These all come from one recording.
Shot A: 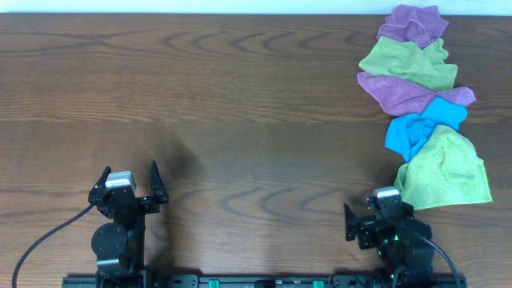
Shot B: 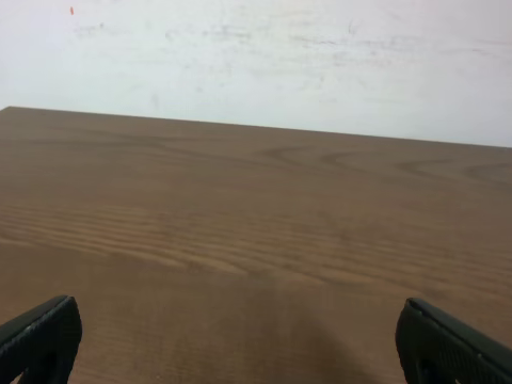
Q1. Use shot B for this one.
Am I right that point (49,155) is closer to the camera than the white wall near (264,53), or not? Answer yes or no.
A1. yes

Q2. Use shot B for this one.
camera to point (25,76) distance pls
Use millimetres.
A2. 642

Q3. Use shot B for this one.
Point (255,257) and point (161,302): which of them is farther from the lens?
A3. point (255,257)

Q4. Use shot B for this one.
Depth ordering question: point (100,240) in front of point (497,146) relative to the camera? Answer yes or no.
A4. yes

